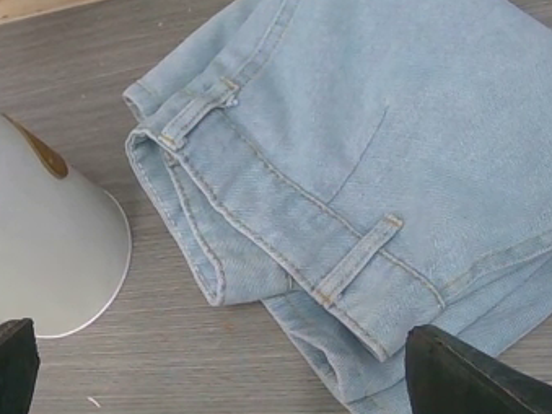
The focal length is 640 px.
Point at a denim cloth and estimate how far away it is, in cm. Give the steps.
Pixel: (375, 155)
Edge pixels: (224, 303), (541, 24)
Span in pixels = √((541 - 224)² + (303 - 24)²) = 422 px
Real span ≈ 21.8 cm
Distance = focal length · real span / span in pixels = 640 · 21.8 / 422 = 33.1 cm
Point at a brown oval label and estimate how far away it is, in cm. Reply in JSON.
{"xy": [52, 162], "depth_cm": 33.7}
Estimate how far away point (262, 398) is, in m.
0.345
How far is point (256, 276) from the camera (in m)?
0.334
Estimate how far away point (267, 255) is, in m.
0.337
